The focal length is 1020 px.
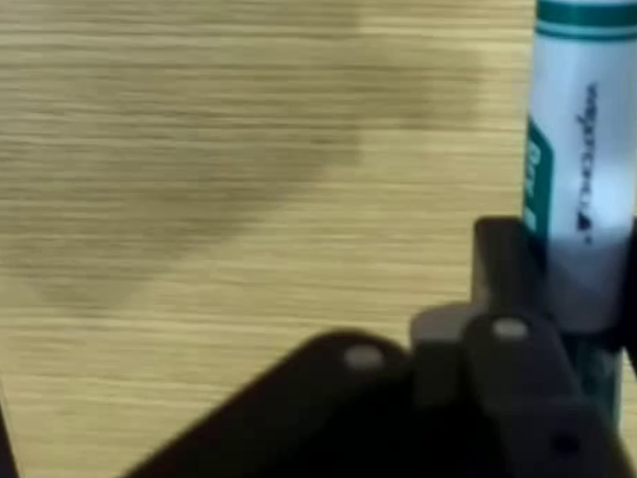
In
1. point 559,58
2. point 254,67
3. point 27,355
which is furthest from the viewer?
point 27,355

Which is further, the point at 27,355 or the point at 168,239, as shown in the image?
the point at 27,355

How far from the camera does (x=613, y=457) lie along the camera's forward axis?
0.314 feet

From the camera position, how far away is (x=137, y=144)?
1.364 feet

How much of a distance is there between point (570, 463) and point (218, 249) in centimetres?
34.6

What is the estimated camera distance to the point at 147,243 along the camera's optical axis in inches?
17.28

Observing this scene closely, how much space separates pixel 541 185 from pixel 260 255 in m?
0.282

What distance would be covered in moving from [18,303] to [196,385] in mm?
86

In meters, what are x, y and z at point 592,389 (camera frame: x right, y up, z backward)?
(0.044, -0.024, -0.164)

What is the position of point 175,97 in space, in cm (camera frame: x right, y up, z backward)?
(-5.6, 5.6, -40.2)

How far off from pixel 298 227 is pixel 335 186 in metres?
0.025

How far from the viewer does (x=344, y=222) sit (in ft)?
1.368

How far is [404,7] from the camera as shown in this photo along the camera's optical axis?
367 millimetres

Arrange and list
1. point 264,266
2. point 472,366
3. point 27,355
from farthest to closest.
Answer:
point 27,355 > point 264,266 > point 472,366

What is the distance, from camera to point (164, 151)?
0.415 m

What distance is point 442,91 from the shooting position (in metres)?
0.381

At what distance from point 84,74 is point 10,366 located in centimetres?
15.4

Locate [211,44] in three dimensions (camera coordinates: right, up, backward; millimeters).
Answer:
(-40, 74, -388)

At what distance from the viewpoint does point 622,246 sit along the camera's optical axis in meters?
0.157

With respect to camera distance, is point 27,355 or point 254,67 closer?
point 254,67

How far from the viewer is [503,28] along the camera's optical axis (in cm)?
36.4
